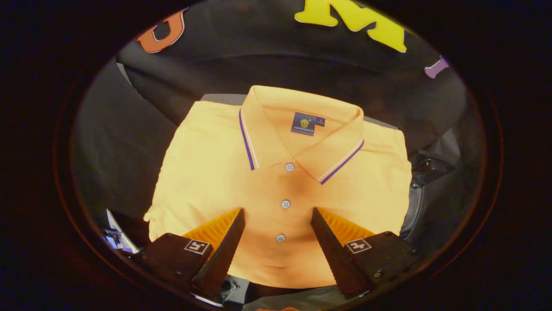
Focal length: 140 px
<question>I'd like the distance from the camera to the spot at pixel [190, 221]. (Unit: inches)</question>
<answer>Maybe 4.7 in.</answer>
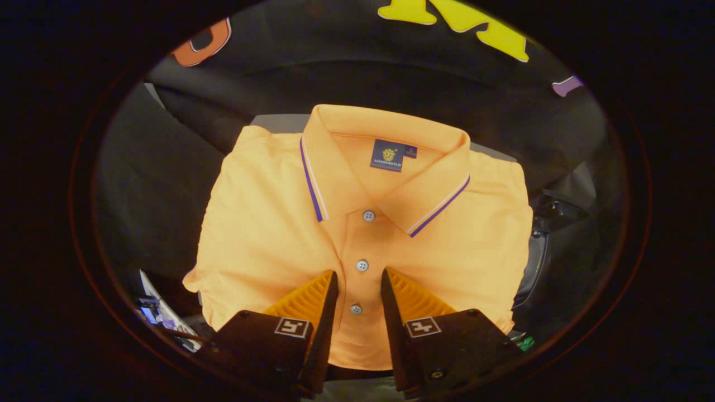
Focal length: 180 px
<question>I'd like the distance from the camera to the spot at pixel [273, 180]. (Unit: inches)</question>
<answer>Maybe 6.3 in.</answer>
